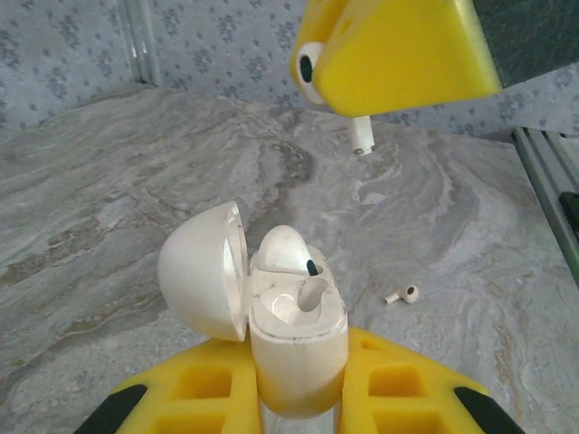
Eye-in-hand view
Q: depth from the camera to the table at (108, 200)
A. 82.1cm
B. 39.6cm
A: B
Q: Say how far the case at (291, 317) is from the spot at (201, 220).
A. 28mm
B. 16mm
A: A
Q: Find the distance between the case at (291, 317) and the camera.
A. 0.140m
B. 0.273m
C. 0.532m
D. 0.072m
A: D
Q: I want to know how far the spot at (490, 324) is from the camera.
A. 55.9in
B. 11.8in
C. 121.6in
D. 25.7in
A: B
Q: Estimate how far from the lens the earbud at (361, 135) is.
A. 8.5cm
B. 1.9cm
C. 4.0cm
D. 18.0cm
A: A
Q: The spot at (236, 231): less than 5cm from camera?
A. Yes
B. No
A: B
